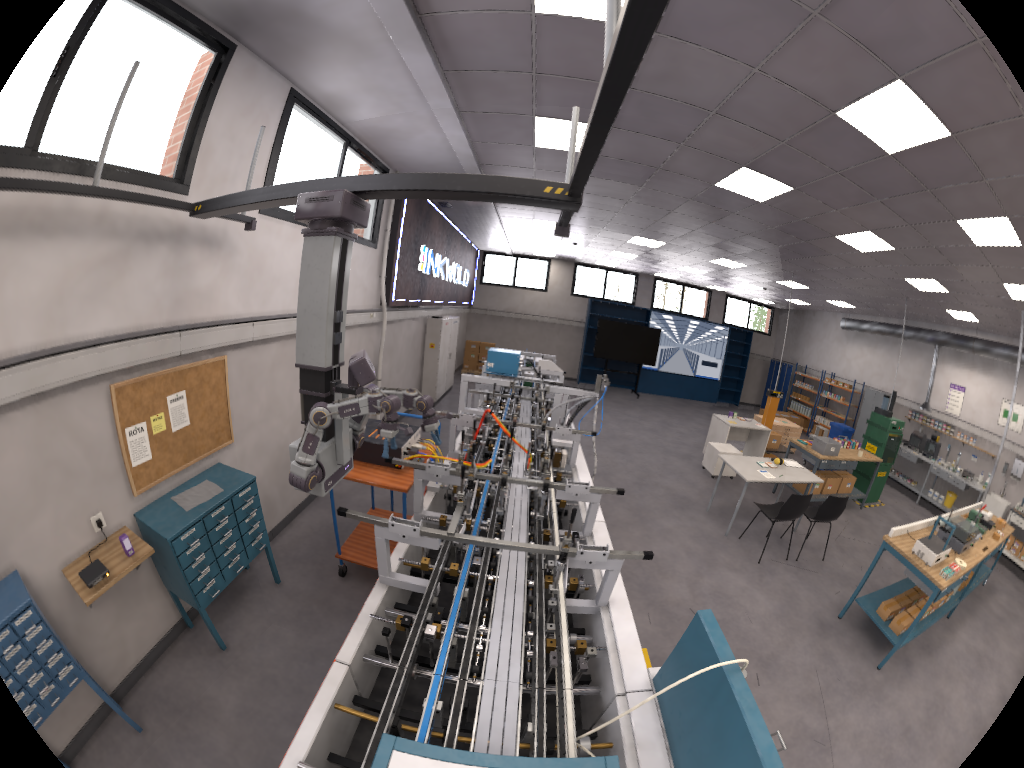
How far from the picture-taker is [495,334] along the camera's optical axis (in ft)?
34.863

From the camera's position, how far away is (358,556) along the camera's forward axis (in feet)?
7.133

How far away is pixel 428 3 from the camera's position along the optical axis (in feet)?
3.297

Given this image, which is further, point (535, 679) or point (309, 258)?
point (309, 258)

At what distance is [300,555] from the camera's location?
2.263 metres

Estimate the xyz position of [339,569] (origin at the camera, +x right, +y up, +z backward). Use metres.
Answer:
(-1.265, -1.361, -2.148)

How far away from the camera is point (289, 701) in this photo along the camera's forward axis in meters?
1.080

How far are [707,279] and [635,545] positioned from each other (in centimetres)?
808.6

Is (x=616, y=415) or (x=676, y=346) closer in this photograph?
(x=616, y=415)

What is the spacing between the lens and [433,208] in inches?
203.21

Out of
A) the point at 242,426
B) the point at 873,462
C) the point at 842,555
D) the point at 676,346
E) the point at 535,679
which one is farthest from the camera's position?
the point at 676,346

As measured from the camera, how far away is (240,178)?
4.942ft

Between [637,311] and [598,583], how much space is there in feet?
32.065

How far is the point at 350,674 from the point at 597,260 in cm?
989.1

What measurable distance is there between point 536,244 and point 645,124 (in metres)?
6.328

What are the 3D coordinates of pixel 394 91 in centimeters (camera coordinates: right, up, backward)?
(-87.0, 216.5, -189.9)

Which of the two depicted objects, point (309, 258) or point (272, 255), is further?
point (272, 255)

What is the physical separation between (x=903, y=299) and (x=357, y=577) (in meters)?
8.788

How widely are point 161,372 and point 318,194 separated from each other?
52.38 inches

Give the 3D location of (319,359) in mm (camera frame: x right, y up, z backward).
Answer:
(-722, 92, -1197)

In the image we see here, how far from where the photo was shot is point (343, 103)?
6.526 ft

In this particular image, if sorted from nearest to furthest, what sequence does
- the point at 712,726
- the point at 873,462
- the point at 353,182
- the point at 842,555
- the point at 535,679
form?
the point at 712,726 → the point at 535,679 → the point at 353,182 → the point at 842,555 → the point at 873,462

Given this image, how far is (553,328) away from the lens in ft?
34.409
